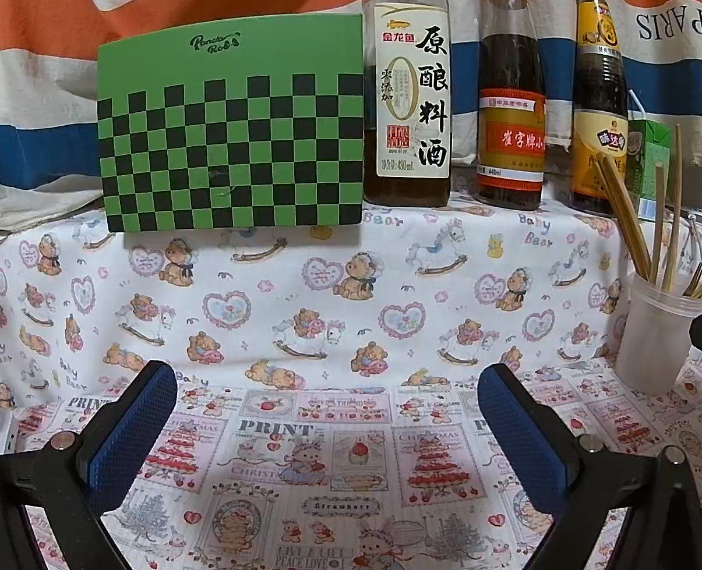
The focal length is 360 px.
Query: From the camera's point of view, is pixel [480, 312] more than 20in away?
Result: no
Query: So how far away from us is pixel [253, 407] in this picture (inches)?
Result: 10.4
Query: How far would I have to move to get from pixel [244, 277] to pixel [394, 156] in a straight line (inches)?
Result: 5.6
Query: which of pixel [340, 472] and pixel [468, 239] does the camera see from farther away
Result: pixel [468, 239]
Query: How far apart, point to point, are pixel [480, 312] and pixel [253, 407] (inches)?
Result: 7.7
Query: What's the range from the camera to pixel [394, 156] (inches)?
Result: 10.1
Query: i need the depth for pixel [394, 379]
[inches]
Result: 11.6
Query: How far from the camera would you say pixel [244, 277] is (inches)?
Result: 9.7
